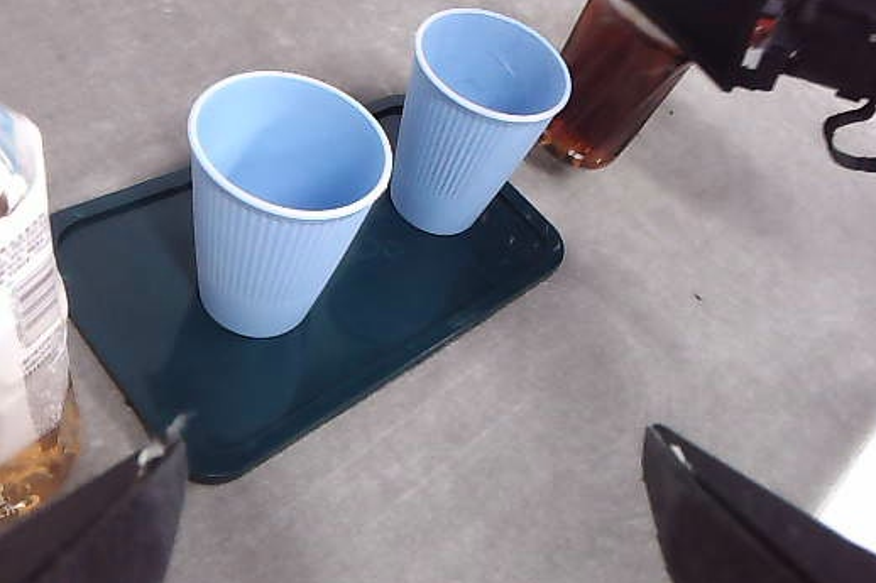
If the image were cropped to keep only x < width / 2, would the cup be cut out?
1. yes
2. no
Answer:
2
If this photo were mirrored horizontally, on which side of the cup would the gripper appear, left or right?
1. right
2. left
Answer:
2
